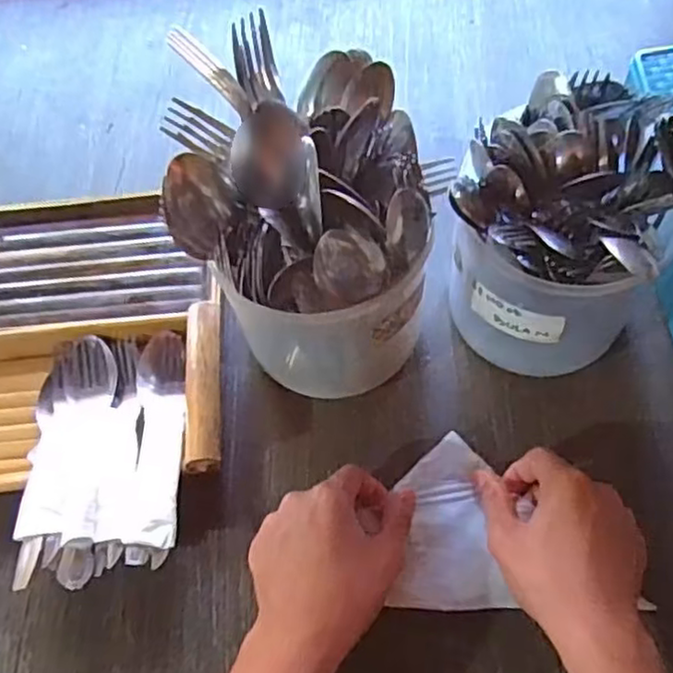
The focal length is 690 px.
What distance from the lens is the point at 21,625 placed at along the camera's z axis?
0.456 meters

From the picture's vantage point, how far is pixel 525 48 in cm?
66.5

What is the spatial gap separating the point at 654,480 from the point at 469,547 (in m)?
0.139

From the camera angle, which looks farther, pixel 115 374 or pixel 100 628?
pixel 115 374

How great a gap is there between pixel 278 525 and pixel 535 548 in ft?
0.508

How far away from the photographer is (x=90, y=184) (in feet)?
2.086

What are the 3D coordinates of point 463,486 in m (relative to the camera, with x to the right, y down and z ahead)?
(0.089, 0.105, 0.475)

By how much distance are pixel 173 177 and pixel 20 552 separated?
0.865 feet

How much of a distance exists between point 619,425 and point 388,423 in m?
0.166

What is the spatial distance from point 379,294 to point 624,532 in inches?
8.07

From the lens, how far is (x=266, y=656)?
1.213ft

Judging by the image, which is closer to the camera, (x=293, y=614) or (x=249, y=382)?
(x=293, y=614)

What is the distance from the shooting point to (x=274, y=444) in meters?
0.500

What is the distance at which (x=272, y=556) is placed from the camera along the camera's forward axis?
16.21 inches

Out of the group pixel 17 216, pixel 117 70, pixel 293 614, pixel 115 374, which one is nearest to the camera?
pixel 293 614

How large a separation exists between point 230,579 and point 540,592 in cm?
20.4

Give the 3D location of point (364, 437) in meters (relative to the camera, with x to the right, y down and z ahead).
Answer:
(0.020, 0.074, 0.499)

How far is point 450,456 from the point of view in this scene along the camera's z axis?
1.574ft

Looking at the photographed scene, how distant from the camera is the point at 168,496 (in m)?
0.456

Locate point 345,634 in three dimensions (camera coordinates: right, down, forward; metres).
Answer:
(0.005, 0.167, 0.378)

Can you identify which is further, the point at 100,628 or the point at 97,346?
the point at 97,346

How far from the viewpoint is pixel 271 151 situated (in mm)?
397

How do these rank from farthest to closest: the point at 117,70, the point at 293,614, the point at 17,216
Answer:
the point at 117,70, the point at 17,216, the point at 293,614
